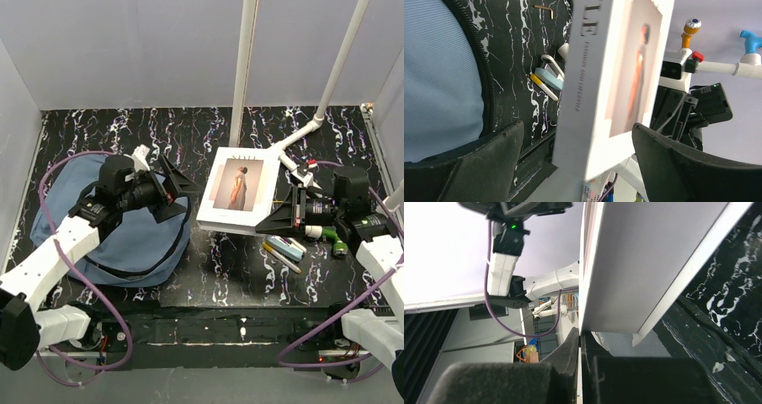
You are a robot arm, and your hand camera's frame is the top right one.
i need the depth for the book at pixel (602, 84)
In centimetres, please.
15 centimetres
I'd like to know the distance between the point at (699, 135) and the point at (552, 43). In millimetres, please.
385 millimetres
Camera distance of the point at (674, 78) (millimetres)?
313 millimetres
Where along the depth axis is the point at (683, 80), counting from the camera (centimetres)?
31 centimetres
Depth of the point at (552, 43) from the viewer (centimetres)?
44 centimetres
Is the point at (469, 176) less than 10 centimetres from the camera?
Yes
